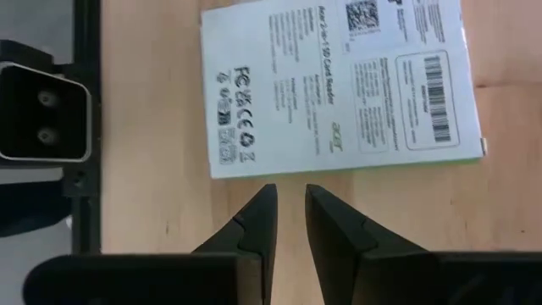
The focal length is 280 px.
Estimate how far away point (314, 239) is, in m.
0.092
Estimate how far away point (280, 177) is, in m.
0.135
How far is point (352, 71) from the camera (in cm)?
11.6
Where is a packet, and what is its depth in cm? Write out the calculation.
Position in the image: (340, 85)
Edges: (204, 92), (470, 71)
Size in the image = sqrt((470 - 204)^2 + (92 - 71)^2) = 267 px
Real size ≈ 11.1 cm
Depth = focal length * real size / size in the image = 280 * 11.1 / 267 = 11.6 cm
